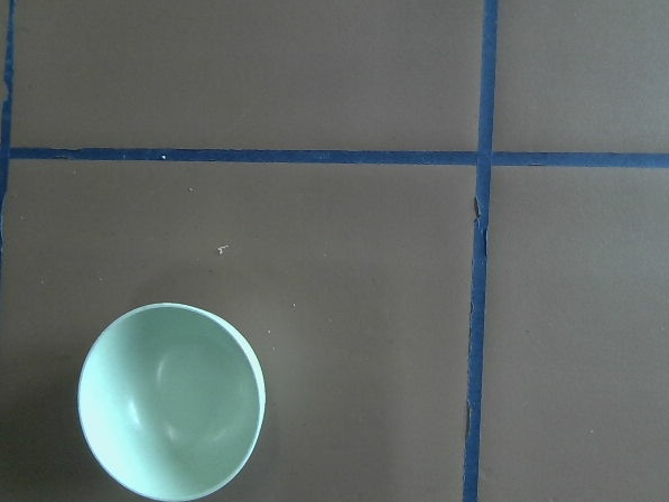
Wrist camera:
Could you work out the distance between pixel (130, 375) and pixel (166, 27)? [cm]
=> Just about 28.2 cm.
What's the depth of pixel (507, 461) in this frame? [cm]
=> I'd say 37.7 cm.
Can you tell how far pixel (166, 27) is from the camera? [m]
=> It's 0.428 m away.
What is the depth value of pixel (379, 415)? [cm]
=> About 39.4 cm.
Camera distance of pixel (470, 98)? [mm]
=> 385 mm from the camera.
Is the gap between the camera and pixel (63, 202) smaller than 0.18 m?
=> No
